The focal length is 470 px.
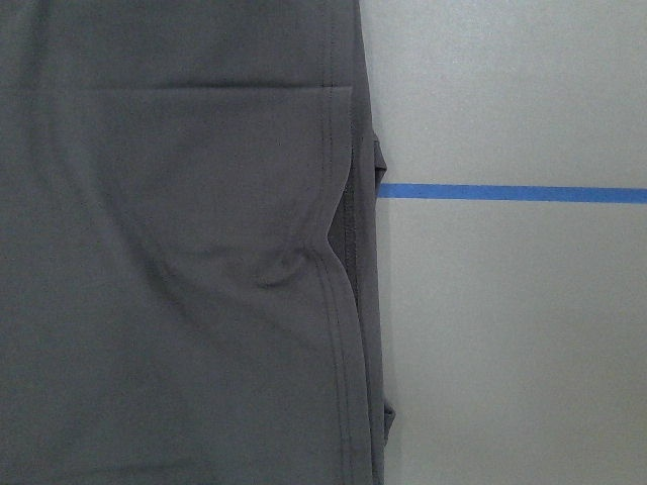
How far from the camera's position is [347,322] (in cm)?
32.1

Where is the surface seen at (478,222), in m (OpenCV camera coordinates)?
(0.105, -0.012, 0.318)

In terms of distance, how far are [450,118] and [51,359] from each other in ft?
1.063

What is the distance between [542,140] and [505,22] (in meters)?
0.084

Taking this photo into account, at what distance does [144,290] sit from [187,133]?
0.113 metres

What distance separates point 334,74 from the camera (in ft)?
1.041

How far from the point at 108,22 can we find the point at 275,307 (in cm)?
23.2

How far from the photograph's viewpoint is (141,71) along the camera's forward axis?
327 millimetres

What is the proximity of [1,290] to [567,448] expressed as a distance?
1.337 feet

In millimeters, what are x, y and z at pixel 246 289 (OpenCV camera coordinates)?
(-54, 34, 323)

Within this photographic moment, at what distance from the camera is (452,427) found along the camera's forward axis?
31.9cm

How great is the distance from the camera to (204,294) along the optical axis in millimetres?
324

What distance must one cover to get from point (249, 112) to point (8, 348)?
0.238m

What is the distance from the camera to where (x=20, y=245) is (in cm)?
32.9

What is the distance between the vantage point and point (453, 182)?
31.8 centimetres

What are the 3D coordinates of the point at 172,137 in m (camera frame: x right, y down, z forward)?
(-0.106, -0.072, 0.326)

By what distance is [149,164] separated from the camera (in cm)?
32.6

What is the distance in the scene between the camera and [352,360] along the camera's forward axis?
32.0 centimetres
